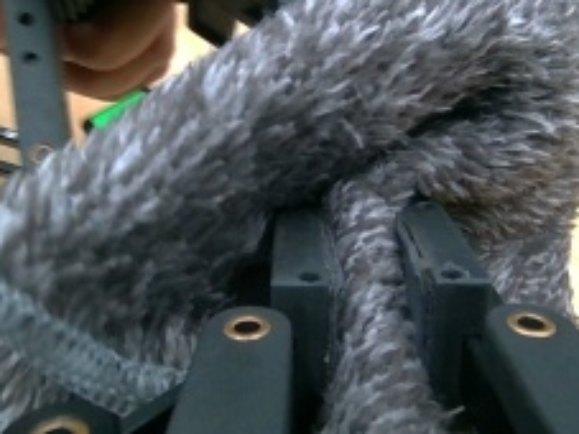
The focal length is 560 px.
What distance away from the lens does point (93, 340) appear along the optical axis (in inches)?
3.13

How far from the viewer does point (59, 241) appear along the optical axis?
0.245ft

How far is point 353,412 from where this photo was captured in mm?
76

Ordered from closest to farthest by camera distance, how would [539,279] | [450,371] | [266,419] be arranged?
[266,419], [450,371], [539,279]

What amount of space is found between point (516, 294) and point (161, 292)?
0.215 ft

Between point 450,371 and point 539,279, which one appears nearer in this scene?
point 450,371

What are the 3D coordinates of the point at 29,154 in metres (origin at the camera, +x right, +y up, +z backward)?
(-0.057, 0.014, -0.122)

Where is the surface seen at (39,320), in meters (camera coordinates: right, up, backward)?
(-0.033, -0.014, -0.075)

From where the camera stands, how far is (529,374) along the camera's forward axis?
6.0 cm

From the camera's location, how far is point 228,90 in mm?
78

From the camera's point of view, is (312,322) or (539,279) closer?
(312,322)

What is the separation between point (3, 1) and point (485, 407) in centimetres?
13.3

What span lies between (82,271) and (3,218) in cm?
1.3

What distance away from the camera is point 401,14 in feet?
0.27

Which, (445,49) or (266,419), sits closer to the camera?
(266,419)

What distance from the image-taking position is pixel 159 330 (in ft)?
0.28

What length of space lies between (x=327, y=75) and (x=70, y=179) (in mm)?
39

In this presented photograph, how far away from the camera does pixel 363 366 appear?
0.257ft

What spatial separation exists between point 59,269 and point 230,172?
26mm

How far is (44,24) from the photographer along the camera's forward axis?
130mm

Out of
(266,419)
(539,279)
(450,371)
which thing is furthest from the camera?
(539,279)

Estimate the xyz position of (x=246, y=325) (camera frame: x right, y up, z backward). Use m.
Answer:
(-0.005, -0.013, -0.069)
